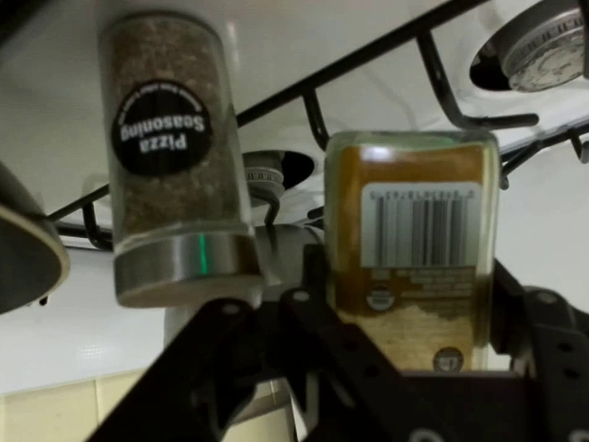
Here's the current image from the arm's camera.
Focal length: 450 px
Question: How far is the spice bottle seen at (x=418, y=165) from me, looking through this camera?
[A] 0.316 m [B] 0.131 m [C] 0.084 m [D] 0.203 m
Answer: B

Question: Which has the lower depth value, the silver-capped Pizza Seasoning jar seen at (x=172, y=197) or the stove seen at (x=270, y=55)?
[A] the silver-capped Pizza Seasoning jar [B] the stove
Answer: A

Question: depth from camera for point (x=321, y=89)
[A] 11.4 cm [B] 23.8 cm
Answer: B

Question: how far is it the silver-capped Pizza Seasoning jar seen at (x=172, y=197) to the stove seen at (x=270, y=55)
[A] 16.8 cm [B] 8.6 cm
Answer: B

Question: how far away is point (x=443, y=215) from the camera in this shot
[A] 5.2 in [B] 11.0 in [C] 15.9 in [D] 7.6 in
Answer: A

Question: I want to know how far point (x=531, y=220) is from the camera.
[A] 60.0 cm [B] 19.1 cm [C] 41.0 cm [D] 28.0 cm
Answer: C

